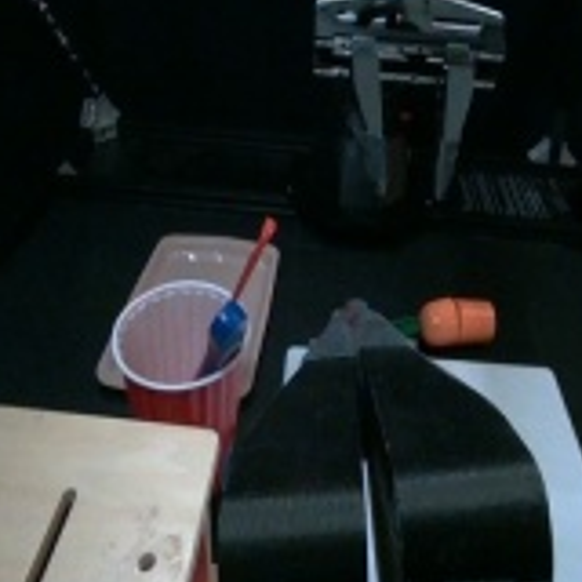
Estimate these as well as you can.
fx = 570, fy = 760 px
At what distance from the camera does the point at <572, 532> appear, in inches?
2.8 inches
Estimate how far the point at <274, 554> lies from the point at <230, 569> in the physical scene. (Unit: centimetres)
0.5 centimetres
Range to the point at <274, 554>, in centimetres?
7.2 centimetres
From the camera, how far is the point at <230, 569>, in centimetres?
7.2 centimetres
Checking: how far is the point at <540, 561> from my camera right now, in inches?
2.8 inches
